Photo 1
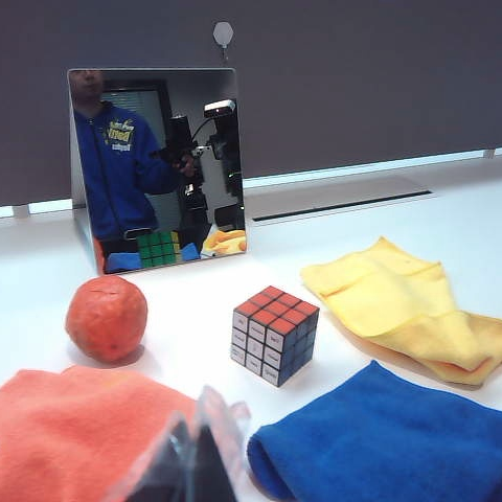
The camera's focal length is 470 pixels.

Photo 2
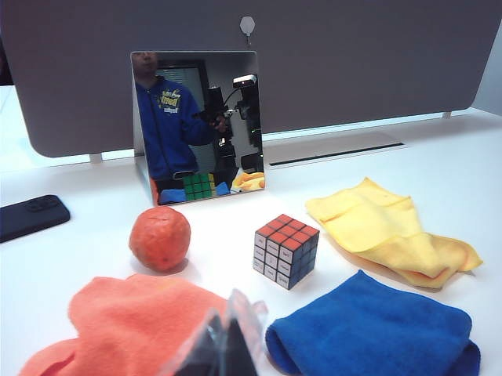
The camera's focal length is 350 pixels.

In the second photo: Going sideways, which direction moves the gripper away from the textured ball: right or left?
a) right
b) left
a
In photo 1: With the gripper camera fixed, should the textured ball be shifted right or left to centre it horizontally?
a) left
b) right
b
